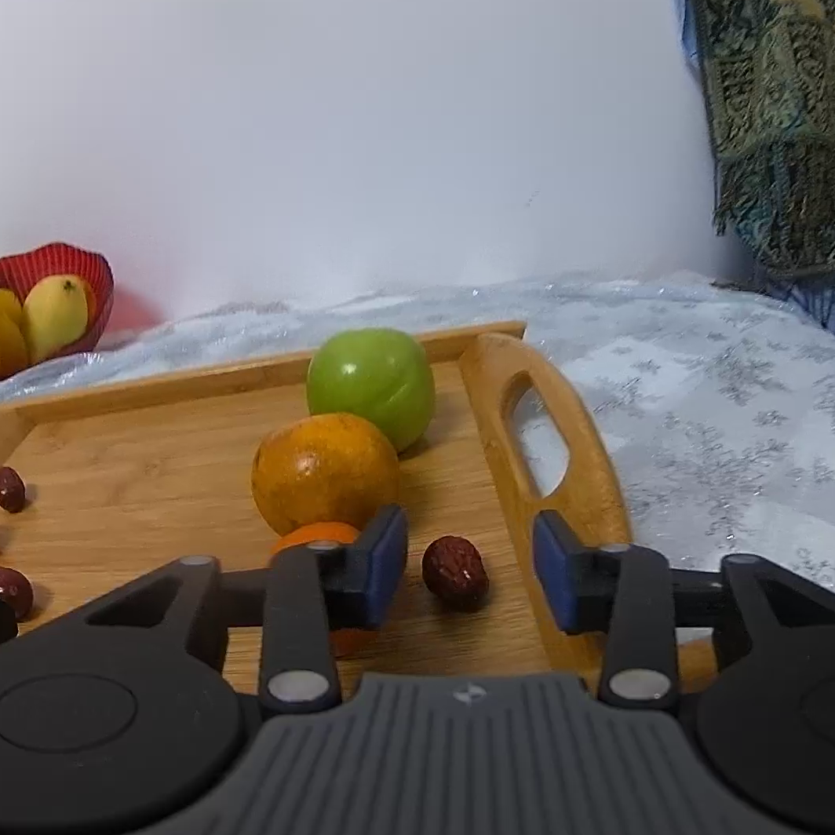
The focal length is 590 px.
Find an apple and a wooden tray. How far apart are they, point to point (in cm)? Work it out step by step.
Apple: at (371, 374), depth ≈ 23.7 cm
Wooden tray: at (136, 473), depth ≈ 26.1 cm
Difference across the image ≈ 14.0 cm
Depth difference = 26.1 - 23.7 = 2.4 cm
Distance = sqrt(difference across the image^2 + depth difference^2) = sqrt(14.0^2 + 2.4^2) = 14.2 cm
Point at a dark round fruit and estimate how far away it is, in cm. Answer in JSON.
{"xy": [5, 484], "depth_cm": 22.9}
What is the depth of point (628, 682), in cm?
5.8
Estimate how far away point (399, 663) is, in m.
0.156
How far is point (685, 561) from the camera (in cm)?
19.1
